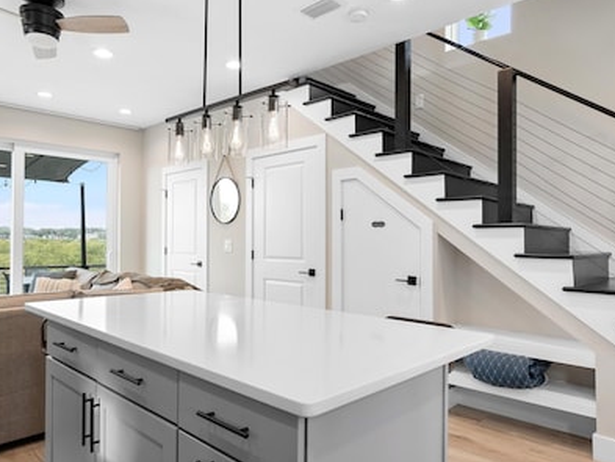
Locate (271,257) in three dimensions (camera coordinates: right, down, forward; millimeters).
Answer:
(-365, 267, 4462)

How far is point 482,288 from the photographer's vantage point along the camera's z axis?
379cm

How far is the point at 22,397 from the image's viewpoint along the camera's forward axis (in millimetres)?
2556

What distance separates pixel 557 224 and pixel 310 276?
2.01 meters

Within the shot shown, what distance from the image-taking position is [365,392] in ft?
3.27

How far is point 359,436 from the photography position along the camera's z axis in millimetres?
1089

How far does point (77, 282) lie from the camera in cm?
422

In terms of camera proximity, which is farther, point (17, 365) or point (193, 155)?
point (193, 155)

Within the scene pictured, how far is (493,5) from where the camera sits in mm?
3055

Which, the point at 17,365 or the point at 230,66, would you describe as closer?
the point at 17,365

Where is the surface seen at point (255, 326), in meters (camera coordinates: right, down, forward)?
(-0.19, 0.35, 1.63)

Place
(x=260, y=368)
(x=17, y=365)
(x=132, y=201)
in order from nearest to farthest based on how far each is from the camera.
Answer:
1. (x=260, y=368)
2. (x=17, y=365)
3. (x=132, y=201)

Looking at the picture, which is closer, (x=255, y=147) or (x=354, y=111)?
(x=354, y=111)

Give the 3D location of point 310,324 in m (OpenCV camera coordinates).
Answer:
(0.01, 0.35, 1.69)

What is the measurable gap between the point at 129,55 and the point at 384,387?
11.6 ft

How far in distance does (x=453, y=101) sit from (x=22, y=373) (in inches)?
157

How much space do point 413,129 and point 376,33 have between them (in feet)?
4.19

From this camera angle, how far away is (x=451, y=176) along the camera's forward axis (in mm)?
3387

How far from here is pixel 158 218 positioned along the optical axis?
5.84 m

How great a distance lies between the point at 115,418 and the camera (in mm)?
1489

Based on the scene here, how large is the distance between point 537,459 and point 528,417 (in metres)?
0.63

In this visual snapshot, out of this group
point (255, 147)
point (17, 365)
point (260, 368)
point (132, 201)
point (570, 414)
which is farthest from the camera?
point (132, 201)

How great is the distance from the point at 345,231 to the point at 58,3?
2.59 meters
